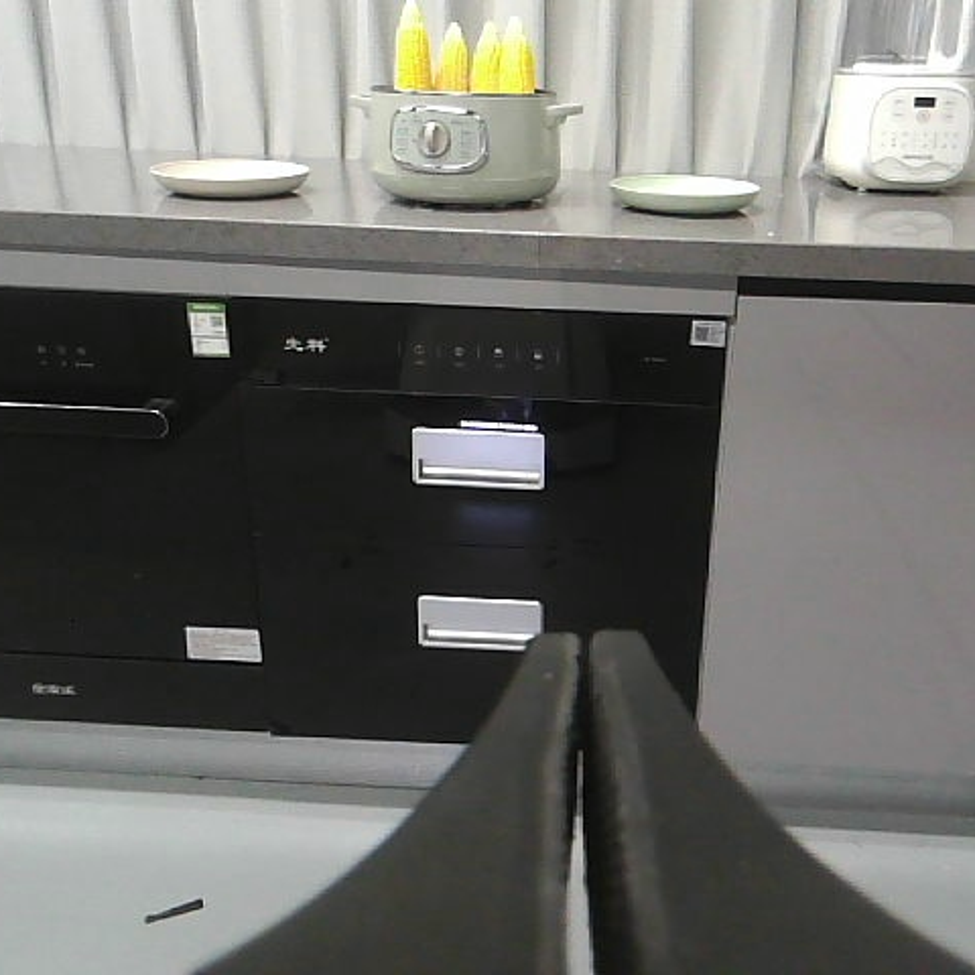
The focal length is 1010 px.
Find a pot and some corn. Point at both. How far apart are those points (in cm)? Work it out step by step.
Pot: pixel (441, 147), depth ≈ 119.8 cm
Corn: pixel (411, 39), depth ≈ 129.6 cm
Offset in the image plane ≈ 17.5 cm
Depth offset = 129.6 - 119.8 = 9.8 cm
Total distance = √(offset in the image plane² + depth offset²) = √(17.5² + 9.8²) = 20.1 cm
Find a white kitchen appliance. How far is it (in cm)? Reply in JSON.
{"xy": [902, 102], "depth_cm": 145.3}
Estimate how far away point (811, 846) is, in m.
1.408
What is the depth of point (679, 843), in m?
0.074
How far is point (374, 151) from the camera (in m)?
1.271
